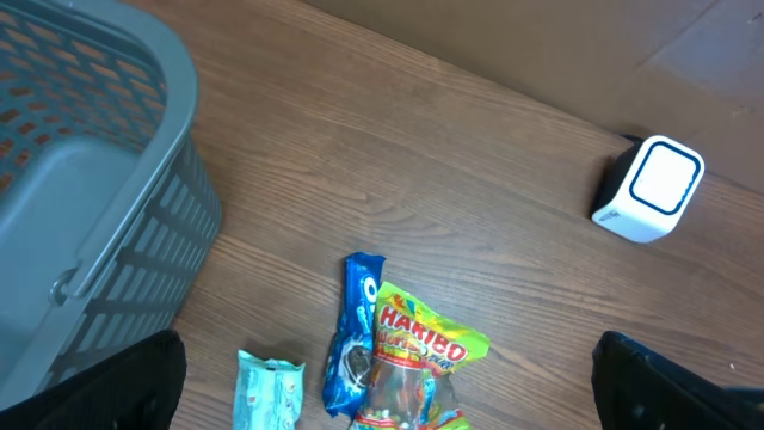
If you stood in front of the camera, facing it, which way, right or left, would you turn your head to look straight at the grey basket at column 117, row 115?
right
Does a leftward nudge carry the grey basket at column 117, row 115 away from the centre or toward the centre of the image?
away from the centre
